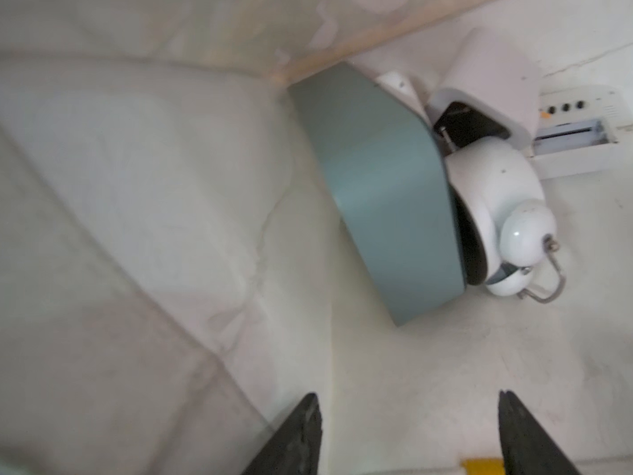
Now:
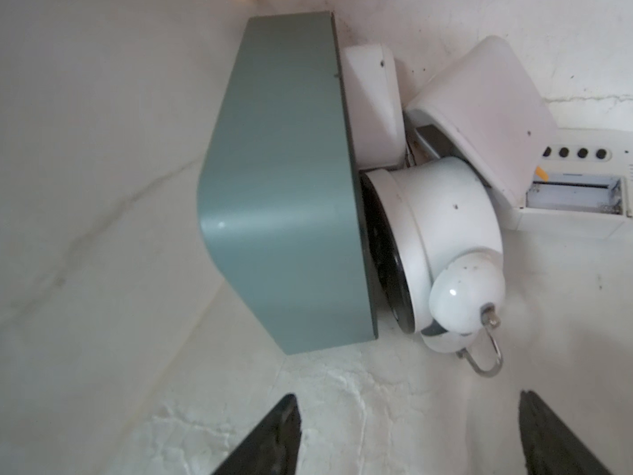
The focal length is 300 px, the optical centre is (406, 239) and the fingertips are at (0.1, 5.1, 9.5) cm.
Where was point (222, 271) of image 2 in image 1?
[352, 240]
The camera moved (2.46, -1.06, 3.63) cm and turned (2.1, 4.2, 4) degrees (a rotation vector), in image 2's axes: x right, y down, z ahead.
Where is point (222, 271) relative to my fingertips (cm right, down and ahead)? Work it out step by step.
Same point in image 1: (352, 240)
Lens distortion: small
Corrected for the turn = (352, 240) rotated by (-2.1, -4.2, -4) degrees = (329, 256)
Shift in x = 329 − 222 = 107 px
Pixels from centre = 329 − 406 = -77 px
Depth = (focal length × move right − pixels from centre × move ahead) / shift = (300 × 2.46 − (-77) × 3.63) / 107 = (738 − (-279.51)) / 107 = 1017.51 / 107 = 9.5 cm
Right of the camera = (x − centre x) × depth / focal length = (222 − 406) × 9.5 / 300 = -5.8 cm
Down from the camera = (y − centre y) × depth / focal length = (271 − 239) × 9.5 / 300 = 1.0 cm
From the fingertips = (right, down, depth) − fingertips = (-5.8, 1.0, 9.5) − (0.1, 5.1, 9.5) = (-5.9, -4.1, 0.0) cm
Between the fingers? no
